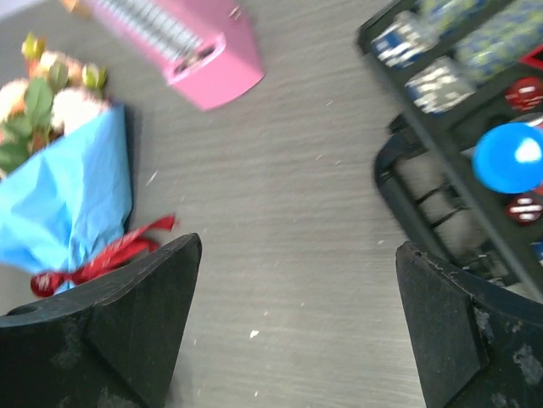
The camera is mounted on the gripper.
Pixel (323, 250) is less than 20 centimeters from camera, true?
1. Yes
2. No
2. No

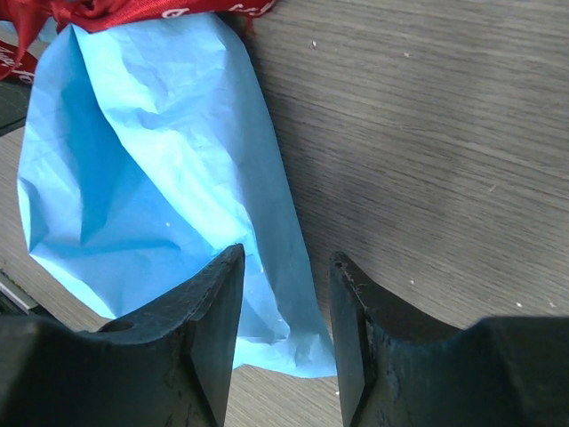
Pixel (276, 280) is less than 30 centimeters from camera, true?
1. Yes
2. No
1. Yes

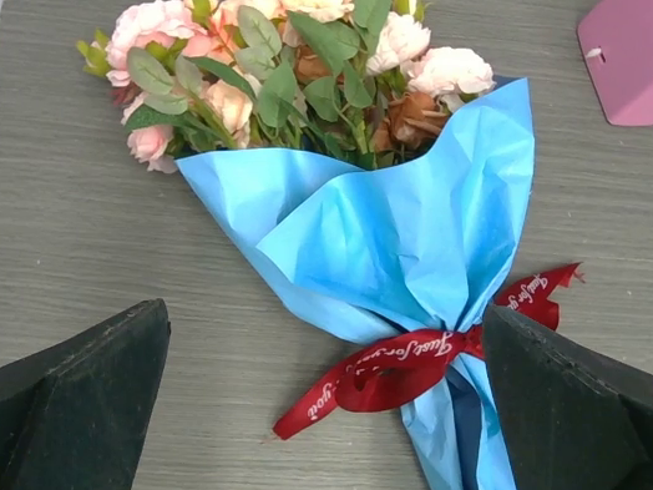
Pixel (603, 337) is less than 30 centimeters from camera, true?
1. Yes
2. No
2. No

